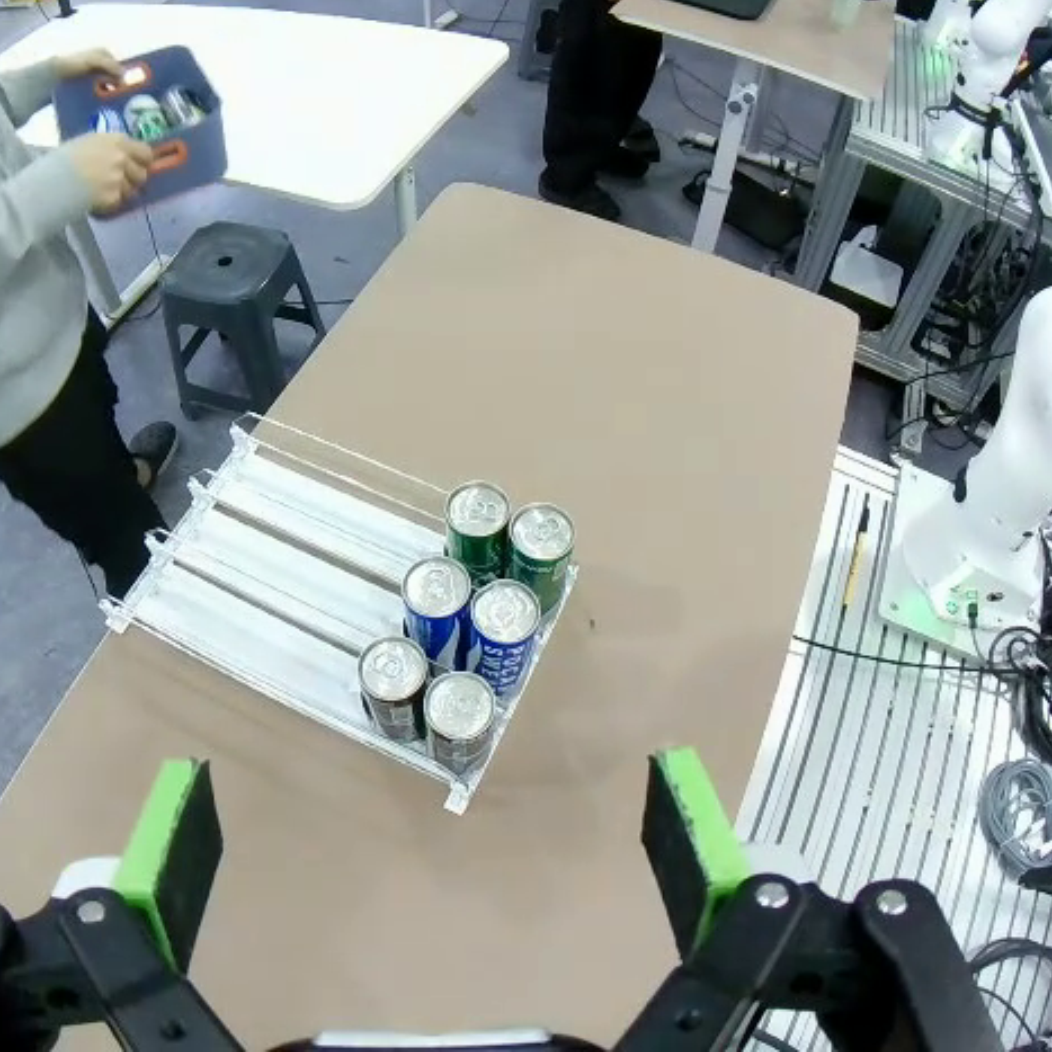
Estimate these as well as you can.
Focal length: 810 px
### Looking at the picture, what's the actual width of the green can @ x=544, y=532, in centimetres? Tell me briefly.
Approximately 4.5 cm.

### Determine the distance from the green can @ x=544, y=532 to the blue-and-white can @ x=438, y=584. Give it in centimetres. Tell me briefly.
Best guess: 9.3 cm.

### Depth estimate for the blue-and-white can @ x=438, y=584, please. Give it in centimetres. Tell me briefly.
The camera is 60.3 cm from the blue-and-white can @ x=438, y=584.

